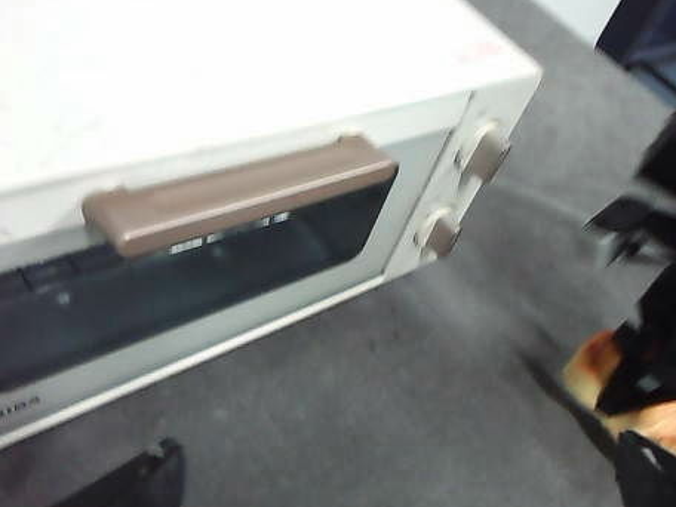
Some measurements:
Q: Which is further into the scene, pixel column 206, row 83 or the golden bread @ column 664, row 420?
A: the golden bread @ column 664, row 420
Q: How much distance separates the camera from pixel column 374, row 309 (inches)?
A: 20.2 in, roughly.
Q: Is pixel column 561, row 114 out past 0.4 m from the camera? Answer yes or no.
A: Yes.
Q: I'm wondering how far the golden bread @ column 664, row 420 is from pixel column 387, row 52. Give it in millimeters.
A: I get 298 mm.
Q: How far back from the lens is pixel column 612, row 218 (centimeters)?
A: Roughly 41.8 cm.
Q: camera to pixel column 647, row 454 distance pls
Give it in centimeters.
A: Approximately 10.1 cm.
